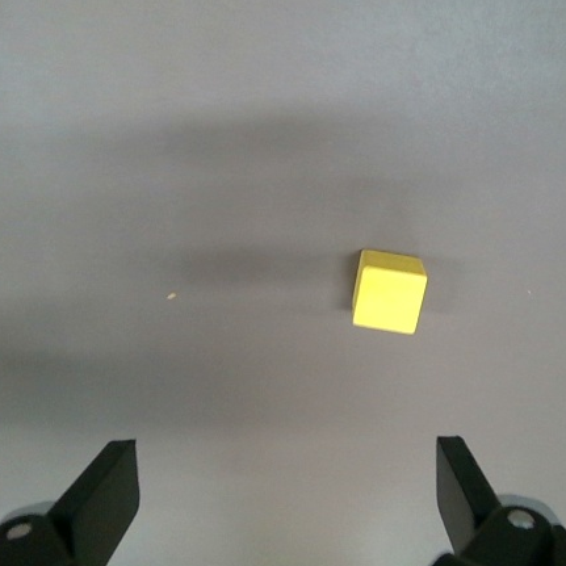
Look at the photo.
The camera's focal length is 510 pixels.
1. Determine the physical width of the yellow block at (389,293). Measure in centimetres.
5.2 centimetres
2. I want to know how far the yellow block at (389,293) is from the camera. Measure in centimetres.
39.8 centimetres
